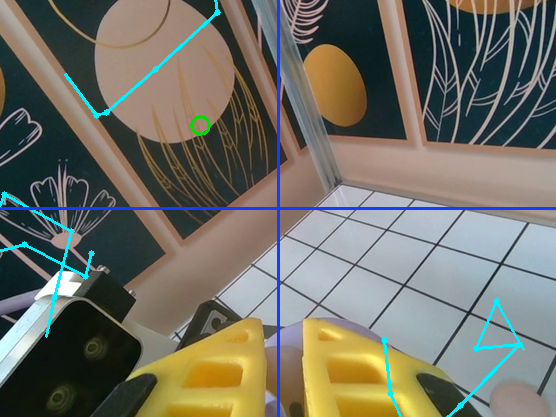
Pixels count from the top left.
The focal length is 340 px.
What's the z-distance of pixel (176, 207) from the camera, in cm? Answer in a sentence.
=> It's roughly 68.0 centimetres from the lens.
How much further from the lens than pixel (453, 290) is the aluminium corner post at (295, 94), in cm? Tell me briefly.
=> Just about 27.8 centimetres.
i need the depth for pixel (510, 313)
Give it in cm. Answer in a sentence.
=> Its depth is about 44.0 centimetres.
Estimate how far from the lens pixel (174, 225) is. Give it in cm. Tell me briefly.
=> 68.5 centimetres, roughly.
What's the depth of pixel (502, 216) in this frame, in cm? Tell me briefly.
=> Somewhere near 57.1 centimetres.
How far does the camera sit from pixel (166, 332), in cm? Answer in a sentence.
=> Its depth is about 68.0 centimetres.
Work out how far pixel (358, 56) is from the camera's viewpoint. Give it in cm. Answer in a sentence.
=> I'd estimate 62.9 centimetres.
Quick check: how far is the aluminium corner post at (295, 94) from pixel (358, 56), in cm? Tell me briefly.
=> Straight line: 18.5 centimetres.
